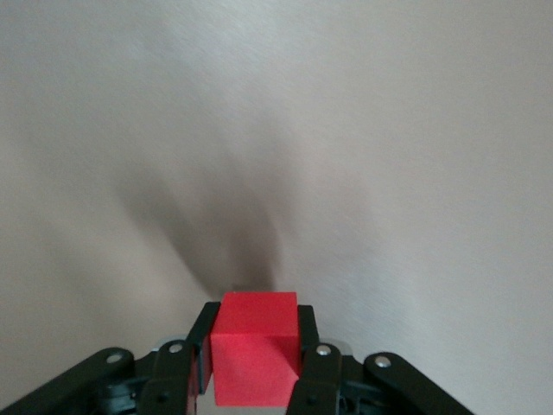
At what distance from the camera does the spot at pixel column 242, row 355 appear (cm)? 13.0 cm
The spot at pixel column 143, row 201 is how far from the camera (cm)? 18.0 cm
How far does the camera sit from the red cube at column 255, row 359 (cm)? 13.0 cm
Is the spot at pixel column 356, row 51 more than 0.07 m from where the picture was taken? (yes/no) yes
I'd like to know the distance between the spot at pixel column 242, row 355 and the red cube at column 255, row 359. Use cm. 0.5 cm
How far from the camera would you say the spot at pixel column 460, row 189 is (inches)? 7.1 in
